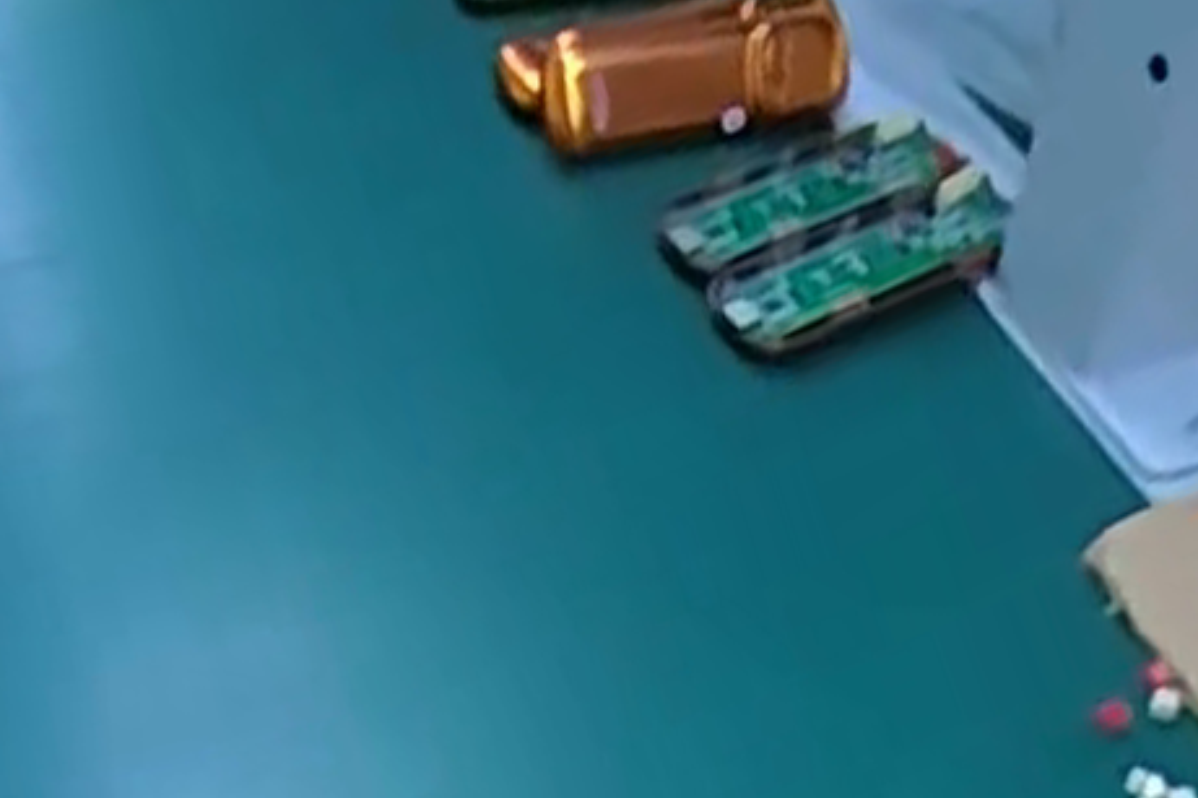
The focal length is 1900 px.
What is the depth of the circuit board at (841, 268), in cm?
46.4
